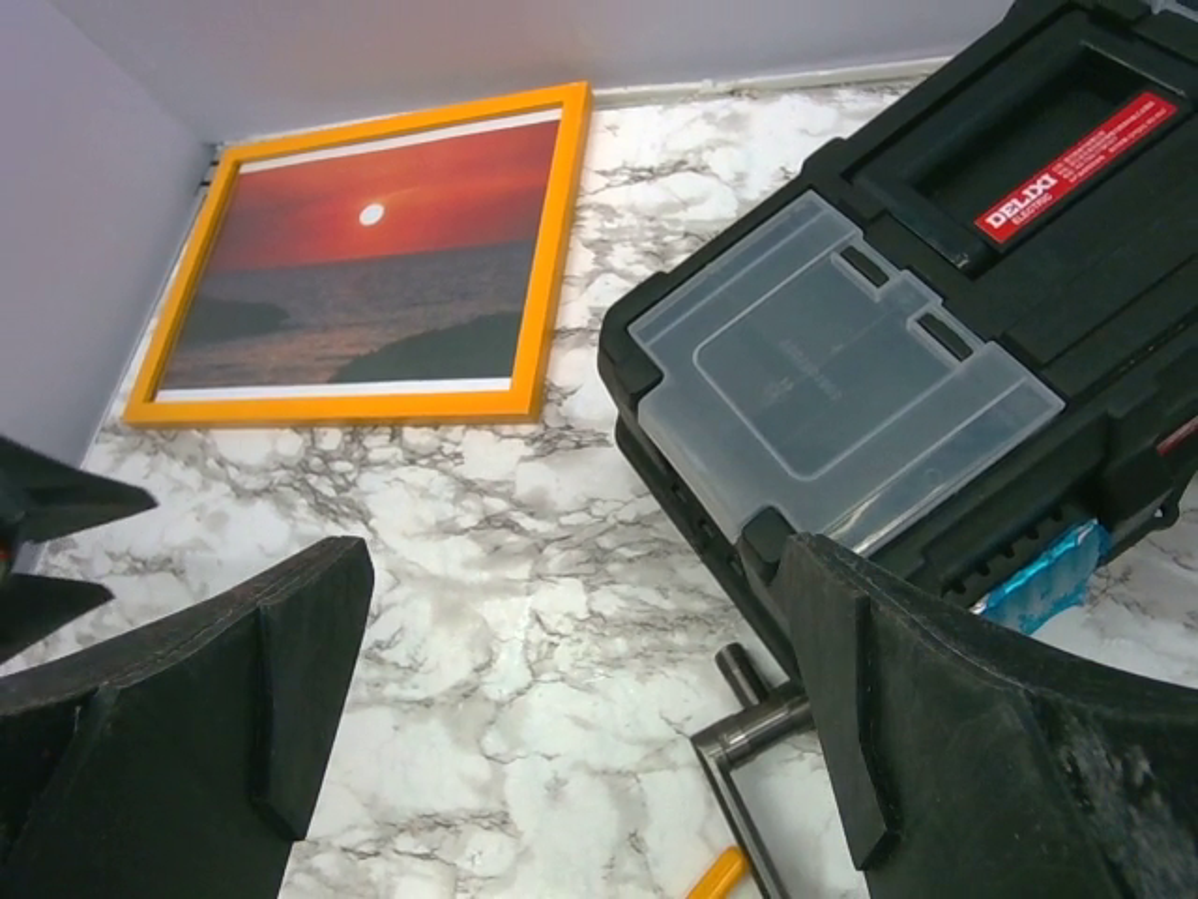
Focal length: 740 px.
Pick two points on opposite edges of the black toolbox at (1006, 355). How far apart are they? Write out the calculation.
Physical size ≈ 21.6 cm
Edges: (845, 140), (1141, 536)
Apparent size = √((1141 − 845)² + (536 − 140)²) = 494 px
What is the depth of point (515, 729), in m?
0.490
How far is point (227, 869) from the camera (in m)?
0.093
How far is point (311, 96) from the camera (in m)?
0.779
